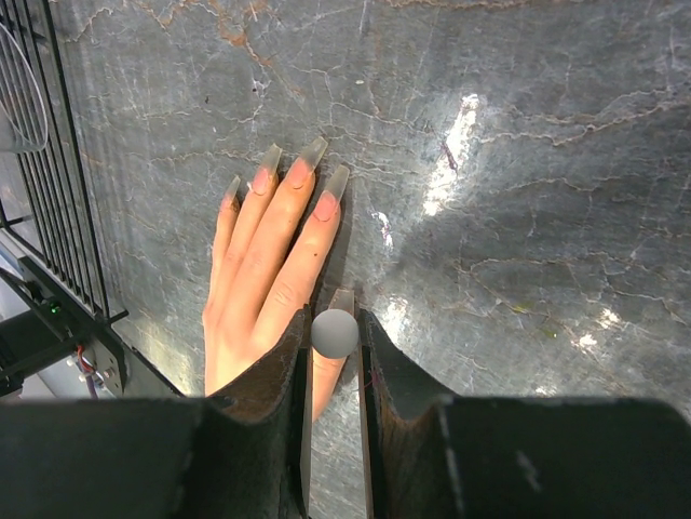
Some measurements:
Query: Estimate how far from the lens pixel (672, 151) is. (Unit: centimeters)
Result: 10.3 centimeters
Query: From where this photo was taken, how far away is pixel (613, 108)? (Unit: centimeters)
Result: 10.6 centimeters
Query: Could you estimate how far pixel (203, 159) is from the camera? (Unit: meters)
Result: 0.215 meters
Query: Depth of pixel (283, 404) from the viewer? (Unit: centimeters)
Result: 7.0 centimeters
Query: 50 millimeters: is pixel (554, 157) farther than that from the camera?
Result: yes
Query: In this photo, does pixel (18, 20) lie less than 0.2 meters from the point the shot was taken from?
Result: no
